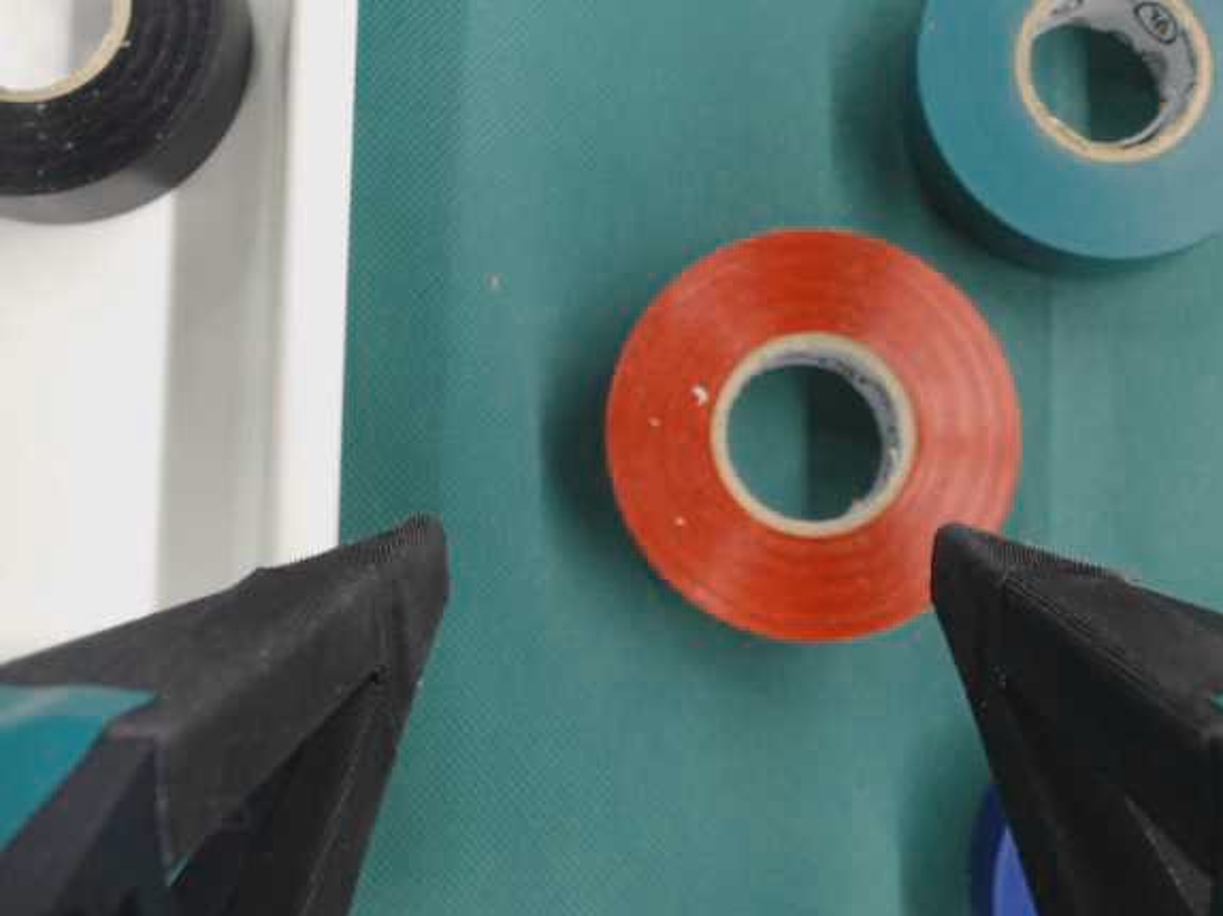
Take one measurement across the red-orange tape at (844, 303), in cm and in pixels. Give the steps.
Actual size ~ 7.3 cm
Opposite edges: (673, 585), (945, 282)
Size in pixels = sqrt((945 - 673)**2 + (585 - 282)**2) = 407 px
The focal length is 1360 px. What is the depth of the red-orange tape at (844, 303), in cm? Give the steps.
Depth = focal length * actual size / size in pixels = 1360 * 7.3 / 407 = 24.4 cm
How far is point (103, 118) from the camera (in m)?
0.24
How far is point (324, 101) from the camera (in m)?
0.22
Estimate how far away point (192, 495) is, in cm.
25.1
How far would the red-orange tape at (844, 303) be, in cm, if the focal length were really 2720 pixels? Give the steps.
Depth = focal length * actual size / size in pixels = 2720 * 7.3 / 407 = 48.8 cm
